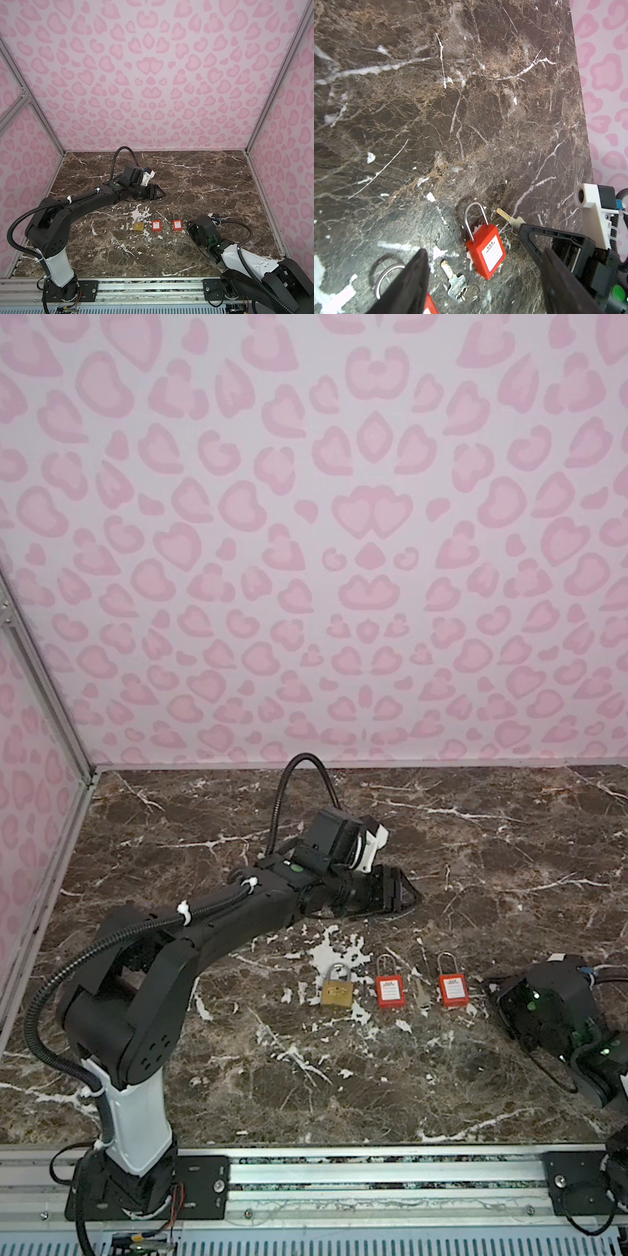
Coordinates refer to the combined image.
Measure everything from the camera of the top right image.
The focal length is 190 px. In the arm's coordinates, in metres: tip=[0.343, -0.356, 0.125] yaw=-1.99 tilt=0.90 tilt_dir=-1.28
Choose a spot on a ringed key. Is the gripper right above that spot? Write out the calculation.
Ringed key: pixel (455, 281)
Going straight down, the gripper lands at: (395, 216)
Offset right in the image ≈ 0.069 m
Offset up in the image ≈ -0.080 m
Image right, in the arm's axes = (cos(yaw), sin(yaw)) = (cos(-1.99), sin(-1.99)) = (-0.407, -0.913)
Image up, in the arm's axes = (-sin(yaw), cos(yaw)) = (0.913, -0.407)
Move = offset right · image right + offset up · image up = 0.069 · (-0.407, -0.913) + (-0.080) · (0.913, -0.407) = (-0.101, -0.030) m
Goal = tip + move = (0.343, -0.356) + (-0.101, -0.030) = (0.242, -0.386) m
Length of the move = √((-0.101)² + (-0.030)²) = 0.105 m
Lined up (within 0.02 m)? 0.105 ≥ 0.02, so no
